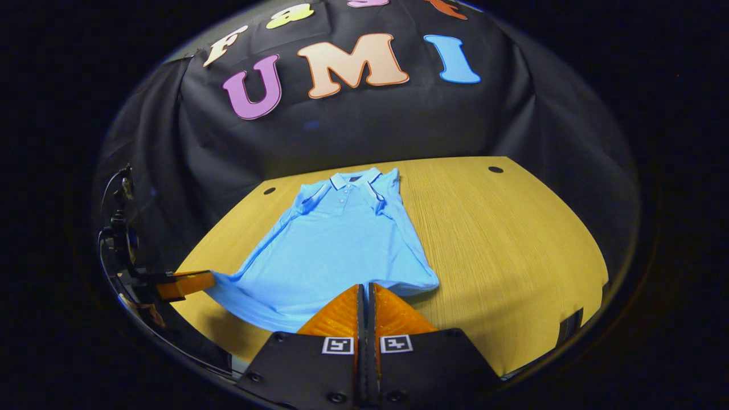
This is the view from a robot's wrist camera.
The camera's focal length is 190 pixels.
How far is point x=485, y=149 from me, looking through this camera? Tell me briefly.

Point x=485, y=149 sits 0.611 m from the camera.

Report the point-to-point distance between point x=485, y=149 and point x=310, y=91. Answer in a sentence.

The real-world distance between point x=485, y=149 and point x=310, y=91 is approximately 0.740 m.

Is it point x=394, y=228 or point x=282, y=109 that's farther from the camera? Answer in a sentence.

Of the two, point x=394, y=228 and point x=282, y=109, the farther is point x=282, y=109.

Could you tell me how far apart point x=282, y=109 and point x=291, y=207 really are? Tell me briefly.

The distance separating point x=282, y=109 and point x=291, y=207 is roughly 0.432 m.

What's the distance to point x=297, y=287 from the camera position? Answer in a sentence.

The distance between the camera and point x=297, y=287 comes out to 0.282 m.

